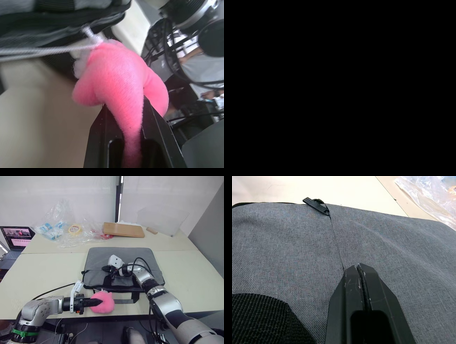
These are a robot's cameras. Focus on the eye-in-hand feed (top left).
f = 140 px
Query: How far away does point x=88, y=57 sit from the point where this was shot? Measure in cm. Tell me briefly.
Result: Point x=88, y=57 lies at roughly 7.7 cm from the camera.
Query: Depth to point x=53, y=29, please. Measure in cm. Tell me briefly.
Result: From the viewpoint of this photo, point x=53, y=29 is 11.8 cm away.
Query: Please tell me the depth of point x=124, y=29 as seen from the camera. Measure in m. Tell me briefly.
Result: Point x=124, y=29 appears at a camera distance of 0.332 m.
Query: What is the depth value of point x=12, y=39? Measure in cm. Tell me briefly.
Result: Measured from the camera, point x=12, y=39 is 9.6 cm away.
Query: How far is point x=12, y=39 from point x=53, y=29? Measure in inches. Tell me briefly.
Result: The distance separating point x=12, y=39 and point x=53, y=29 is roughly 1.3 in.
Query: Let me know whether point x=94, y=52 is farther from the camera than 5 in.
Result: Nope.
